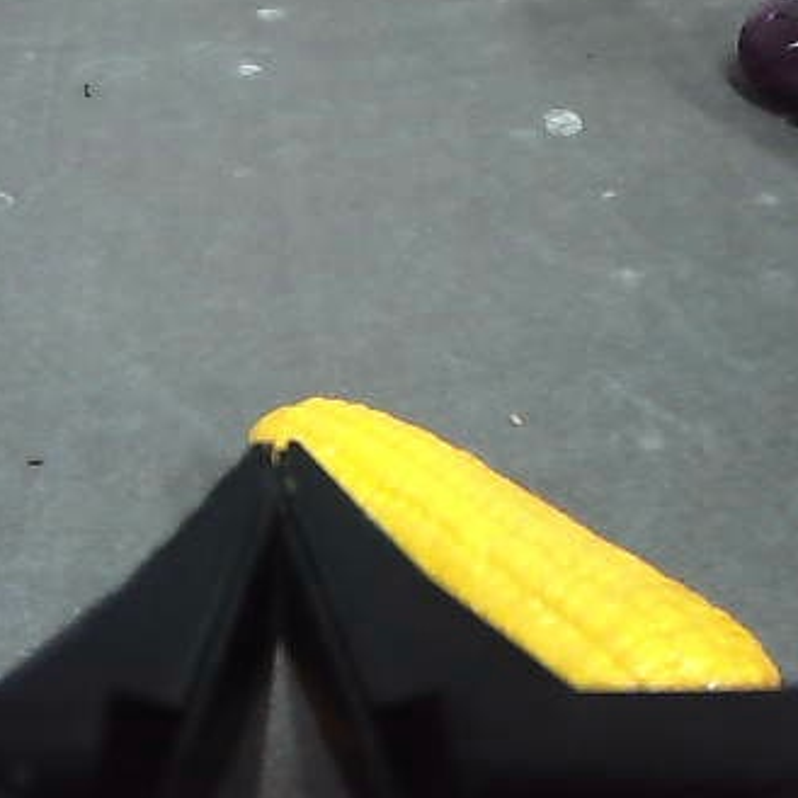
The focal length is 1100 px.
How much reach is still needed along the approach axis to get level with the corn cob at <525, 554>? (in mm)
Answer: 75 millimetres
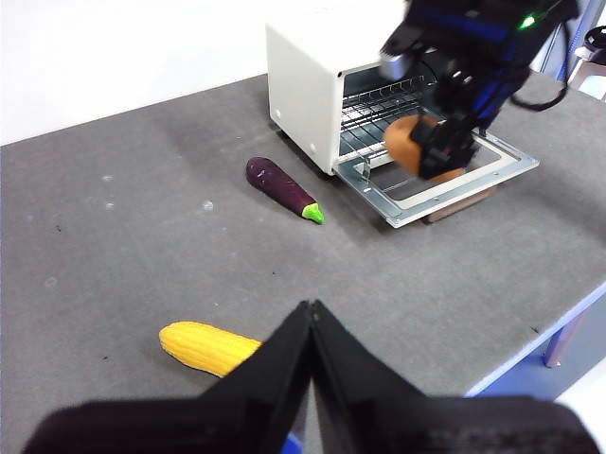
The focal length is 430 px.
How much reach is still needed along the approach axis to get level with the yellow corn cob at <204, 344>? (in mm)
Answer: 274 millimetres
